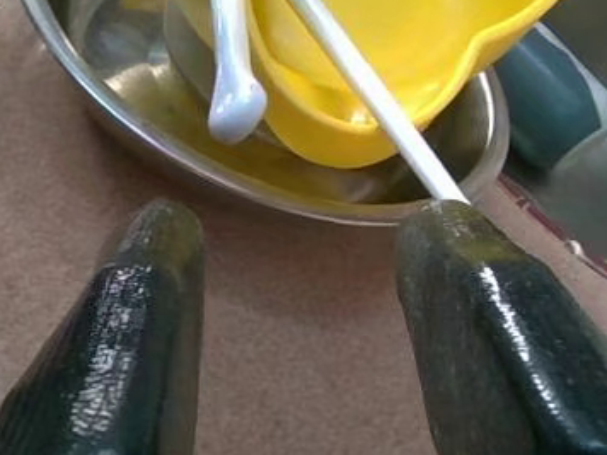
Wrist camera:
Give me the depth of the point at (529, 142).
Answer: Roughly 52.4 centimetres
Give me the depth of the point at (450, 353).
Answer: Roughly 8.1 centimetres
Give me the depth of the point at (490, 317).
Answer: Roughly 7.1 centimetres
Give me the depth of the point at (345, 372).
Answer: Roughly 16.1 centimetres
